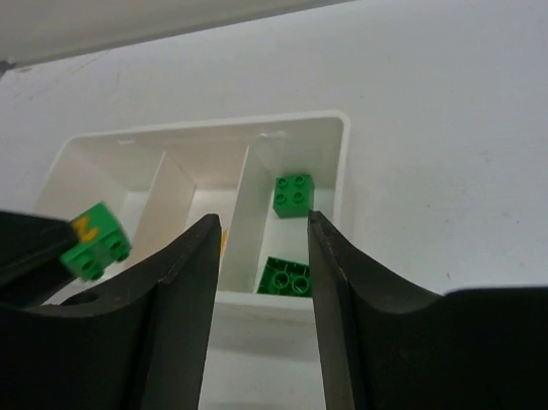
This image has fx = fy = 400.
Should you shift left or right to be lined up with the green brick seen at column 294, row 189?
Right
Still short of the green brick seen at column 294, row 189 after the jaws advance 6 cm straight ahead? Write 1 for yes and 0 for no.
1
